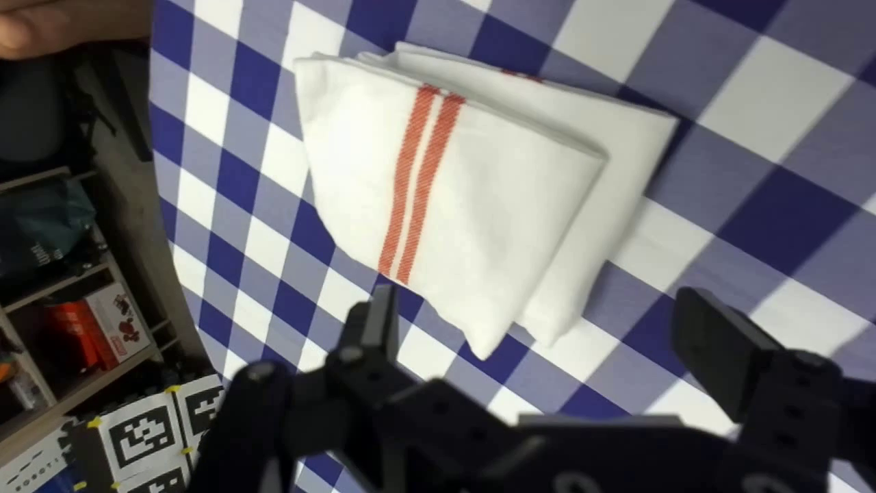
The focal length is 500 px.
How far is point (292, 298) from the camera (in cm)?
44.3
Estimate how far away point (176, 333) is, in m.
2.03
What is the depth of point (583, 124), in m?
0.26
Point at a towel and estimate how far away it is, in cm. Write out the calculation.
Pixel: (452, 182)
Edge pixels: (302, 126), (551, 260)
Apparent size = sqrt((551 - 302)^2 + (260 - 126)^2) = 283 px
True size ≈ 18.0 cm
Distance = focal length * true size / apparent size = 500 * 18.0 / 283 = 31.8 cm
